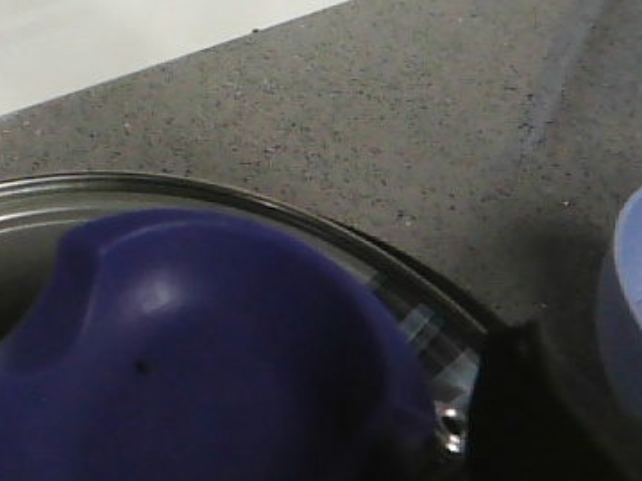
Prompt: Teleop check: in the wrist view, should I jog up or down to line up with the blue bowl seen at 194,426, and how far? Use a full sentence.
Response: In the wrist view, the vertical jog that puts the tool tip in line with the blue bowl seen at 194,426 is 0.3 cm down.

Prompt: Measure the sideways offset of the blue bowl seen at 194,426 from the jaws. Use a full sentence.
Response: The lateral offset of the blue bowl seen at 194,426 from the gripper fingertips is 0.5 cm to the left.

